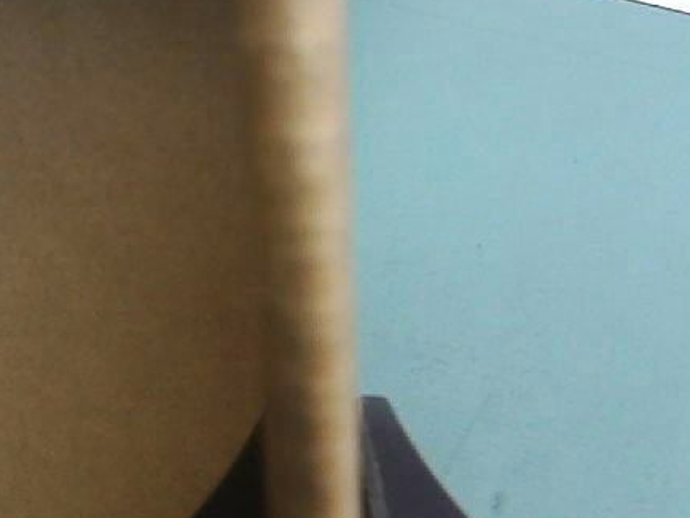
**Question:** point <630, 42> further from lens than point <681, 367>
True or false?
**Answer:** true

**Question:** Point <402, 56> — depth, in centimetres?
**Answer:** 52.6 centimeters

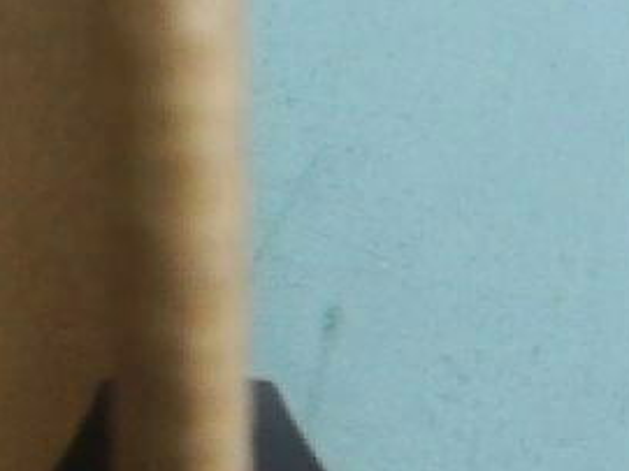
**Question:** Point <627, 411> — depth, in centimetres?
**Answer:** 39.8 centimeters

